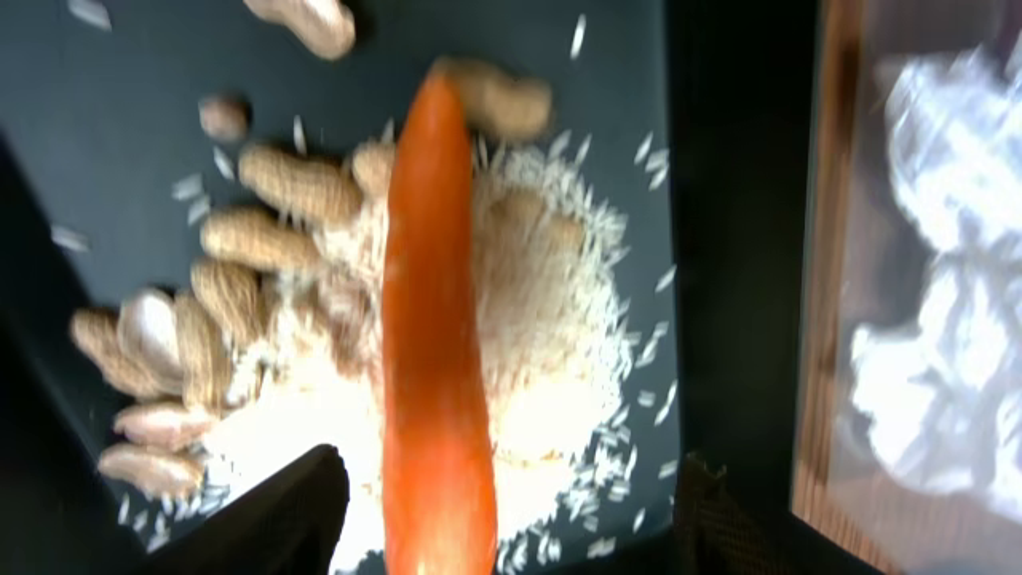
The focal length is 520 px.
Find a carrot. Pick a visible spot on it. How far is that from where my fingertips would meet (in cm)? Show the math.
Where the fingertips would meet: pixel (507, 472), depth: about 9.5 cm
Carrot: pixel (438, 452), depth: about 11.0 cm
Ahead = object depth - fingertip depth = 11.0 - 9.5 = 1.5 cm
Right of the fingertips: about -1.5 cm
Down from the fingertips: about 0.1 cm
Distance = sqrt(ahead^2 + right^2 + down^2) = sqrt(1.5^2 + (-1.5)^2 + 0.1^2) = 2.1 cm
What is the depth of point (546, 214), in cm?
13.6
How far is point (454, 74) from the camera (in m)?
0.120
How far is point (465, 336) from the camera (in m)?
0.113
